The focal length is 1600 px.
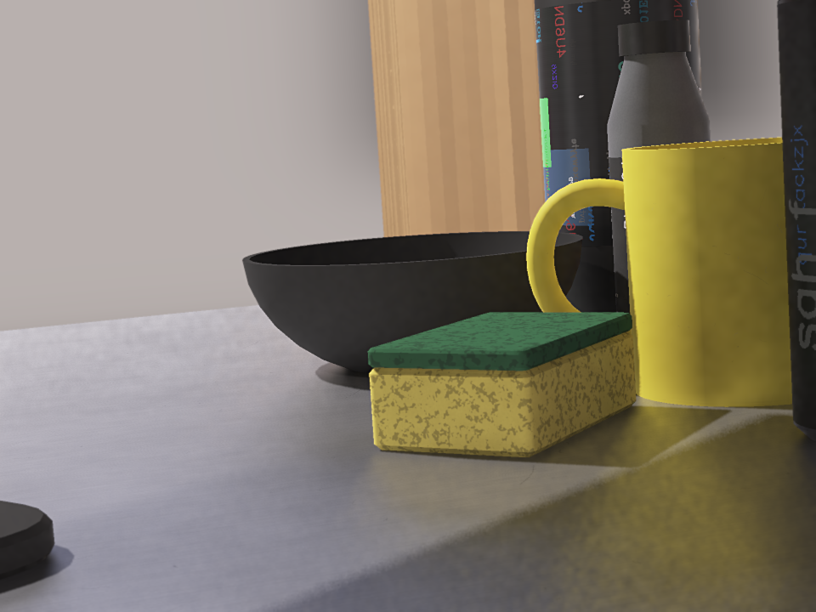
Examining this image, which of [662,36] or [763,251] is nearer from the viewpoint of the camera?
[763,251]

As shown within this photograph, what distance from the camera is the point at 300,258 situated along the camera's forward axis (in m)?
0.725

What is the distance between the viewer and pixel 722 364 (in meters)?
0.537

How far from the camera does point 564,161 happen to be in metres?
0.738

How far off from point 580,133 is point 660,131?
2.93 inches

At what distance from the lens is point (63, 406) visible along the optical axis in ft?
2.062

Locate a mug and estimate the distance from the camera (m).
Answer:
[693, 269], 0.537 m

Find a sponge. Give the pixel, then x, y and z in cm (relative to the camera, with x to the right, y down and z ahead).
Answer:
[501, 382], at (2.8, 2.3, 47.8)

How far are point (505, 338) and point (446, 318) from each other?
118mm

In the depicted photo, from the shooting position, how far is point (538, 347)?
48.2 centimetres

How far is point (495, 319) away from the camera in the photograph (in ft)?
1.814

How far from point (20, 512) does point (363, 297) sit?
9.04 inches

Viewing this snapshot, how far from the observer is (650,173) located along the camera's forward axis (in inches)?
21.47

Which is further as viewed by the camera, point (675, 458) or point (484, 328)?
point (484, 328)

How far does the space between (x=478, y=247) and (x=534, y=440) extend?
27.0 centimetres

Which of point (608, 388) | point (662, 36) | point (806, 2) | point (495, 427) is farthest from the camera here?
point (662, 36)

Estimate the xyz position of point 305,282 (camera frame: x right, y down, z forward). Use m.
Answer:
(-0.040, -0.009, 0.624)

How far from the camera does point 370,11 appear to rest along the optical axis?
3.100 metres

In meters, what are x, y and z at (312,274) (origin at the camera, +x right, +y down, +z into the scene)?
(-0.037, -0.012, 0.621)
